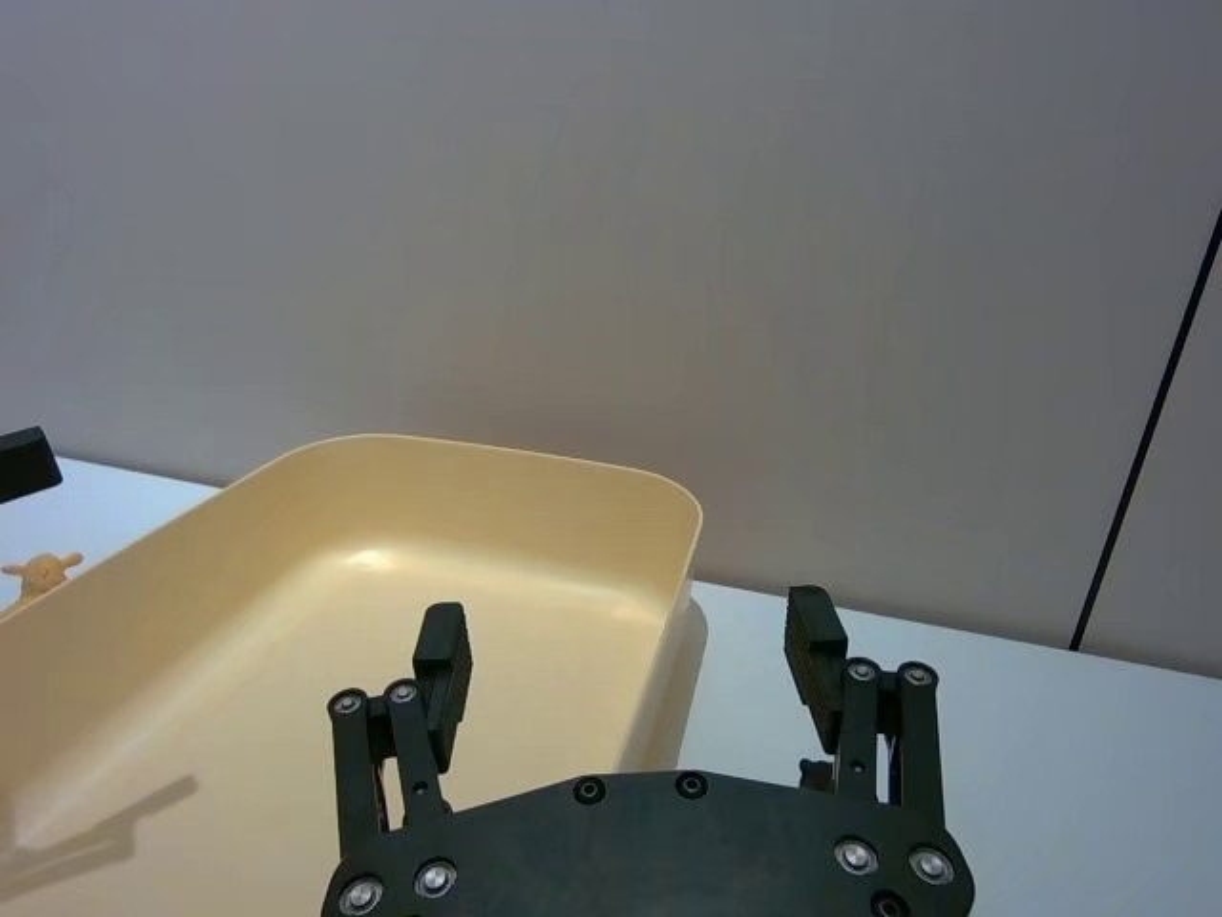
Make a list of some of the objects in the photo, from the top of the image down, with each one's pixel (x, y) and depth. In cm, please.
- small orange animal toy: [42, 574]; 35.9 cm
- beige plastic bin: [167, 749]; 34.0 cm

